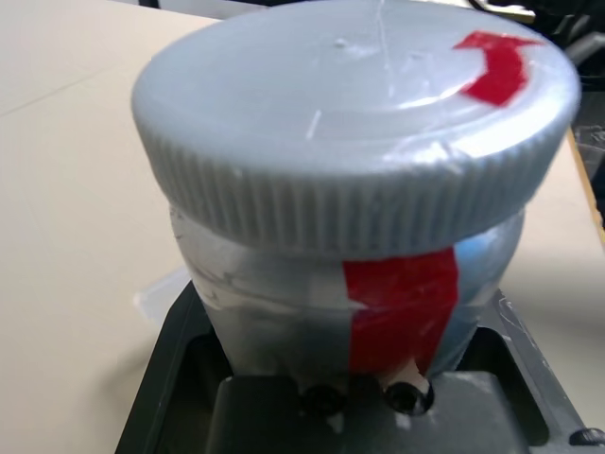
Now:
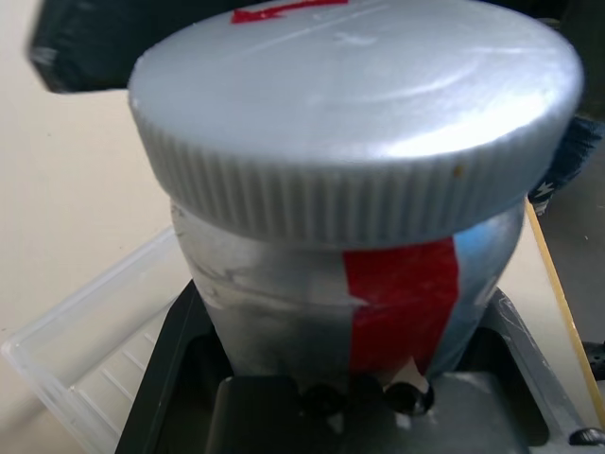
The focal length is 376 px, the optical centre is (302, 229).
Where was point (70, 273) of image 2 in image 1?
[158, 256]
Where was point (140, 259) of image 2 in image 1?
hidden
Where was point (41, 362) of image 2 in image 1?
[135, 328]
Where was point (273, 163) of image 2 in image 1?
moved
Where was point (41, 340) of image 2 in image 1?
[135, 309]
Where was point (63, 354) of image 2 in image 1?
[153, 323]
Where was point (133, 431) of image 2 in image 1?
on the gripper
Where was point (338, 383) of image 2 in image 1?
on the gripper
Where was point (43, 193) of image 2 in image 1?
[137, 185]
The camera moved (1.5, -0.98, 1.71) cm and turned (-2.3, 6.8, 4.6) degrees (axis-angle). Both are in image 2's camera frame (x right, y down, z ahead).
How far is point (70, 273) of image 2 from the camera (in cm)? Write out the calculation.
Match in image 1: (158, 256)
Lens distortion: small
Corrected for the turn = (158, 256) rotated by (2.3, -6.8, -4.6) degrees = (107, 256)
Parallax in x = 107 - 70 = 37 px
Pixels from centre = 107 - 302 = -195 px
Depth = (focal length * move right - pixels from centre * move ahead) / parallax = (376 * 1.5 - (-195) * 1.71) / 37 = (564 - (-333.45)) / 37 = 897.45 / 37 = 24.3 cm
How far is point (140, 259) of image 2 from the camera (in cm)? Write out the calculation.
Match in image 1: hidden, so can't triangulate
Depth ~ 24.5 cm
